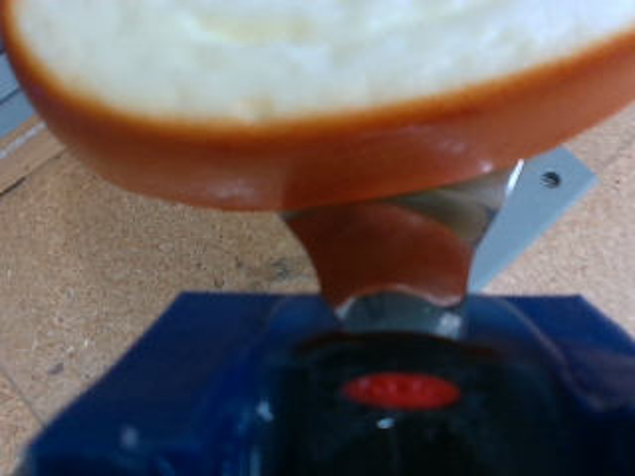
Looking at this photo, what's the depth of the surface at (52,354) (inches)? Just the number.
10.4

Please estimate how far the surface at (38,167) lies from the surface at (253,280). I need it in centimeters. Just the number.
11.3

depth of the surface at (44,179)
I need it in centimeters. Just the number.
28.2

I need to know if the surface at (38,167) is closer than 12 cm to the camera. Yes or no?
no

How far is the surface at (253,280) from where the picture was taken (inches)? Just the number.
10.8

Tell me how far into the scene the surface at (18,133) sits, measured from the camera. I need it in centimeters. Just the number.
22.2

